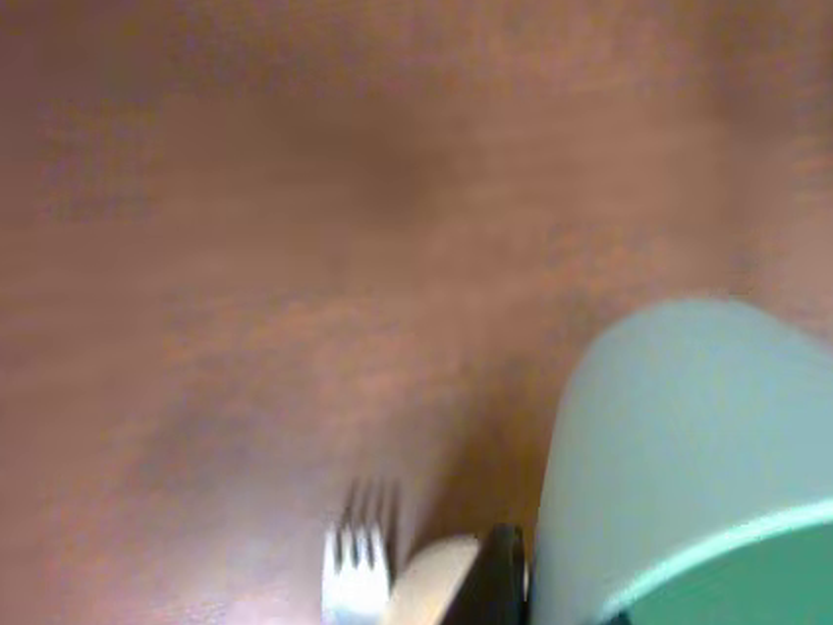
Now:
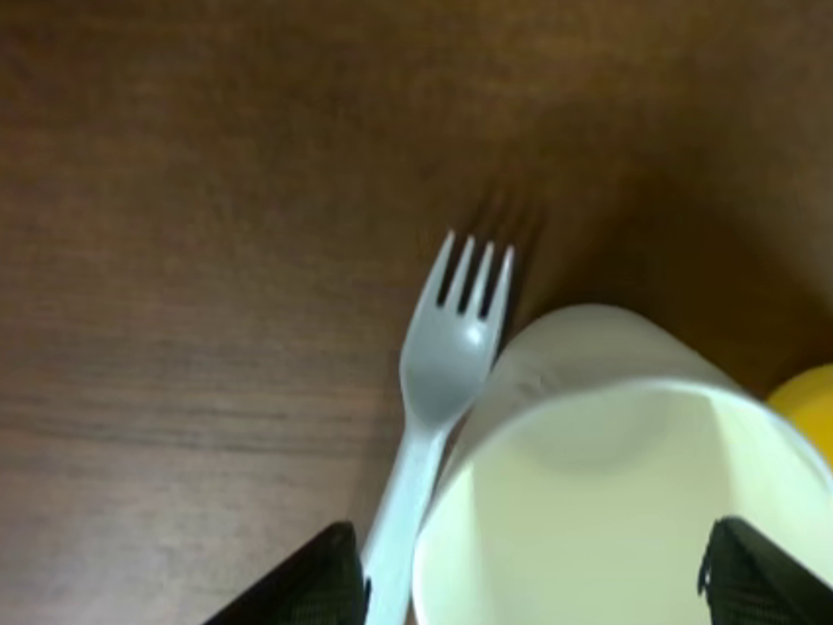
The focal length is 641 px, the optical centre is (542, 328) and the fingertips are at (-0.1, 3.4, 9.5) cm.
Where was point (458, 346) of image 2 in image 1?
[360, 597]
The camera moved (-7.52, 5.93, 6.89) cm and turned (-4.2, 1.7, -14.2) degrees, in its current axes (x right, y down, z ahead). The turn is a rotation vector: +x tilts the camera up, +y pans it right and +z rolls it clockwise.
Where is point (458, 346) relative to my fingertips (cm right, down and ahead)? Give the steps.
In image 1: (360, 597)
Lens distortion: small
Corrected for the turn = (360, 597) rotated by (4.2, -1.7, 14.2) degrees = (290, 492)
Shift in x = 290 - 458 = -168 px
Pixels from centre = 290 - 542 = -252 px
Depth = (focal length * move right - pixels from centre * move ahead) / shift = (641 * (-7.52) - (-252) * 6.89) / (-168) = (-4820.32 - (-1736.28)) / (-168) = -3084.04 / (-168) = 18.4 cm
Right of the camera = (x - centre x) * depth / focal length = (458 - 542) * 18.4 / 641 = -2.4 cm
Down from the camera = (y - centre y) * depth / focal length = (346 - 328) * 18.4 / 641 = 0.5 cm
From the fingertips = (right, down, depth) - fingertips = (-2.4, 0.5, 18.4) - (-0.1, 3.4, 9.5) = (-2.3, -2.9, 8.9) cm
If I closed now, would that point be between the fingertips? no
